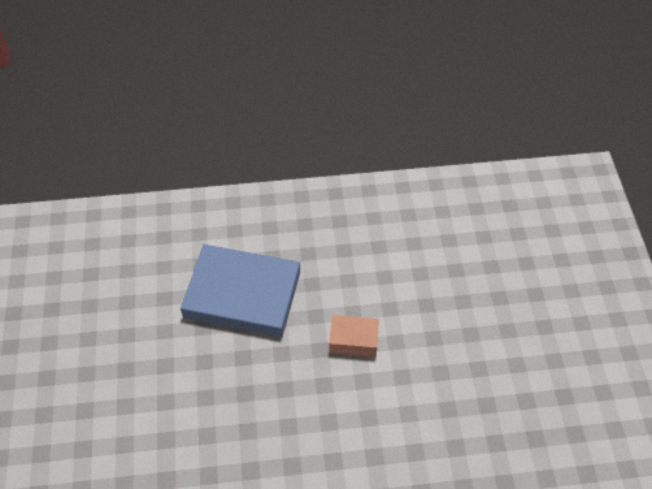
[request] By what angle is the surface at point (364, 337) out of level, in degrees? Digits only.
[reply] 0
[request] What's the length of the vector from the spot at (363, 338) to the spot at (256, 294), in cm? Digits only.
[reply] 11
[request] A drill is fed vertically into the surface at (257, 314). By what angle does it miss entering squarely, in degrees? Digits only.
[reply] 0
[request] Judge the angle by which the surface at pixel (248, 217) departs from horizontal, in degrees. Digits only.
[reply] 0
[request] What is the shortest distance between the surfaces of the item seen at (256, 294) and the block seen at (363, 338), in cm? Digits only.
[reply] 4
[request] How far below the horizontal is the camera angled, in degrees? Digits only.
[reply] 56
